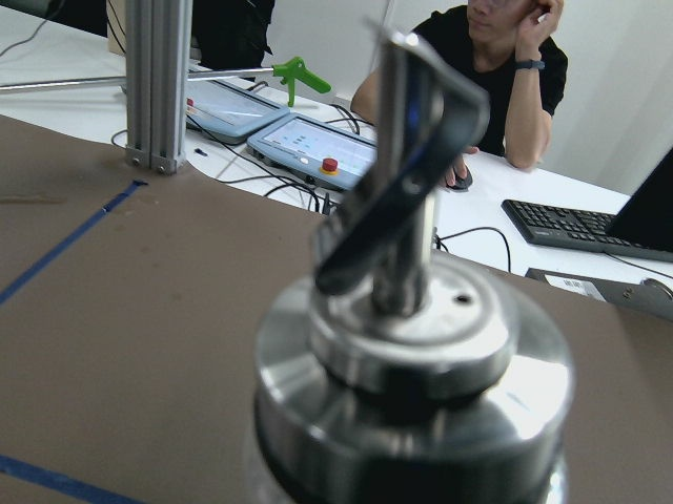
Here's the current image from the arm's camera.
### How far is the surface at <182, 77> from me, looking through this camera?
55.2 centimeters

### please estimate depth for the surface at <445, 293>
15.1 centimeters

### From the viewpoint of this shot, is the surface at <237, 104> under 44 centimeters away?
no

### From where this photo was taken, how far away is the surface at <376, 265>?
13.9 centimeters

### Estimate the distance between the camera and the surface at <383, 276>.
14.1 centimeters

